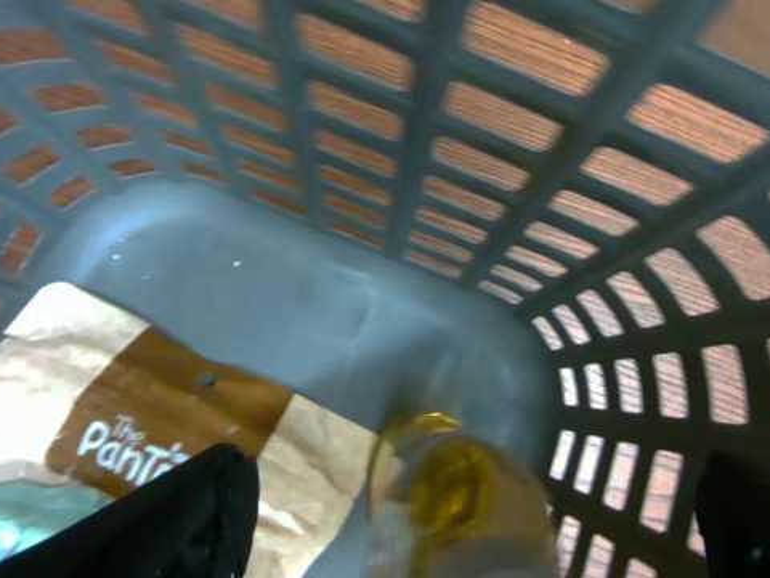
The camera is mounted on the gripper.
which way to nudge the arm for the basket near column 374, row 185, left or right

left

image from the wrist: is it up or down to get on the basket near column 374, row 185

up

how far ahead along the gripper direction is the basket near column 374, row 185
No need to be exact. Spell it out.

one hundred one millimetres

